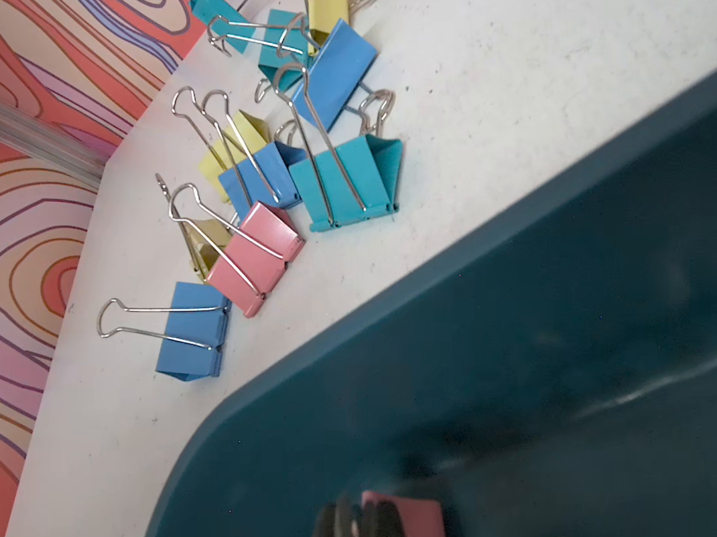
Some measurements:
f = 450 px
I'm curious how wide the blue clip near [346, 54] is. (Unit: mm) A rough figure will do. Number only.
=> 26
